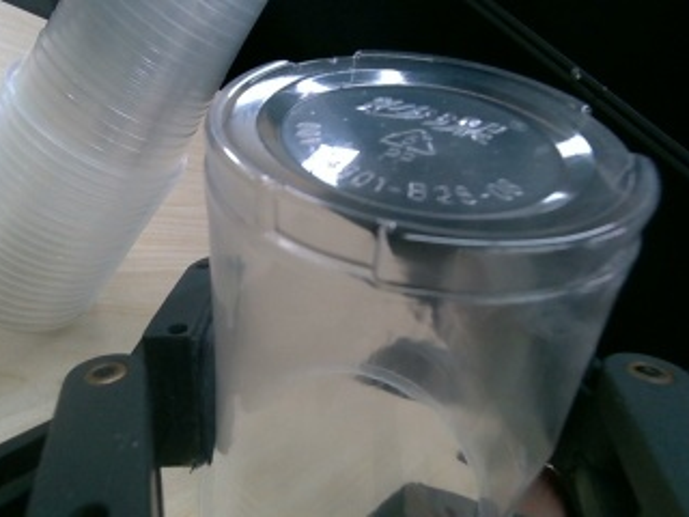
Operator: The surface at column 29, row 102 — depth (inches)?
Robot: approximately 5.7 in
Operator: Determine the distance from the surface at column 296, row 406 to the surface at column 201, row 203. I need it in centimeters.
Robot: approximately 32.8 cm
